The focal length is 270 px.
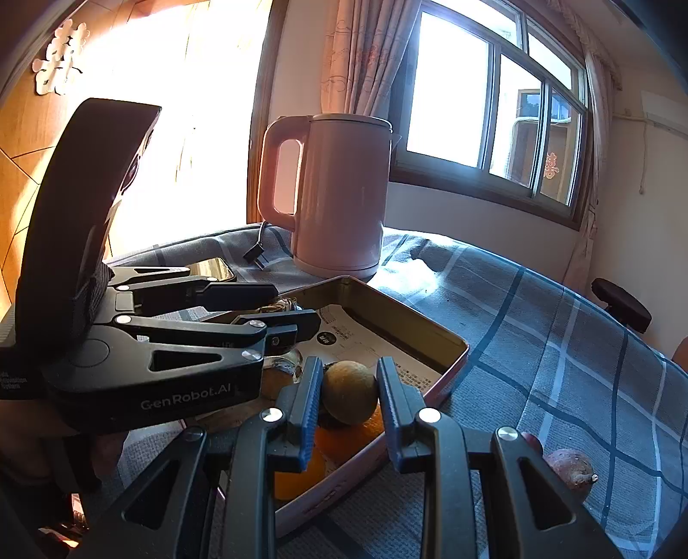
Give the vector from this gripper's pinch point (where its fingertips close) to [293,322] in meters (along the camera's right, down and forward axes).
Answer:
(-0.030, -0.022, 0.010)

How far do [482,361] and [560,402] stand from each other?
103 mm

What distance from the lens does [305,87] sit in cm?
76.6

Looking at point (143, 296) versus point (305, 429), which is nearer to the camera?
point (305, 429)

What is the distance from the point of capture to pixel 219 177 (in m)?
0.91

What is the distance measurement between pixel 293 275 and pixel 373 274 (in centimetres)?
12.0

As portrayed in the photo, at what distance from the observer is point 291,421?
0.08m

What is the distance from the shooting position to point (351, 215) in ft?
1.12

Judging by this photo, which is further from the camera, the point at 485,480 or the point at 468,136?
the point at 468,136

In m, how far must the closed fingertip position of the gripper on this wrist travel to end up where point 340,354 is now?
0.11

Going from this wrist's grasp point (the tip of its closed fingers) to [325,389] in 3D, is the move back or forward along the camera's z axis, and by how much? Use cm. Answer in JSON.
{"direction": "back", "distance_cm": 2.2}

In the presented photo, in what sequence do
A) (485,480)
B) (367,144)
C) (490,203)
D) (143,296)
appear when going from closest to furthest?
(485,480) < (143,296) < (367,144) < (490,203)

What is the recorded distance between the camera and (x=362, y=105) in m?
0.77

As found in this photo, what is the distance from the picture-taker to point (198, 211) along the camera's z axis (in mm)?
956

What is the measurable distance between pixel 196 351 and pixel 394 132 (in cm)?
115.0

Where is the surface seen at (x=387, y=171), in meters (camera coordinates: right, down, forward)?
(0.057, -0.174, 0.339)

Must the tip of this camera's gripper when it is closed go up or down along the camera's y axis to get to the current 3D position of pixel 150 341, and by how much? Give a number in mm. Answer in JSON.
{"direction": "up", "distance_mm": 19}

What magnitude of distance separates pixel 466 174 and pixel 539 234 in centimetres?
78.1

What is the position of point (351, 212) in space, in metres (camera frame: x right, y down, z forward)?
(0.005, -0.111, 0.338)

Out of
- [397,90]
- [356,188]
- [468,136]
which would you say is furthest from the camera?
[468,136]

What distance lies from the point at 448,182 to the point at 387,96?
1.685 ft

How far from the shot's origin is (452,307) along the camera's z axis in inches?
12.77

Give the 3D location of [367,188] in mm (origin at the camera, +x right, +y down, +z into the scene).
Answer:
(27, -142, 330)

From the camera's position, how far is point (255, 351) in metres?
0.09

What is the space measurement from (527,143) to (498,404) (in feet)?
5.86

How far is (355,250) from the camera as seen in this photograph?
0.36 metres

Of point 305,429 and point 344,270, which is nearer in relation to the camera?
point 305,429
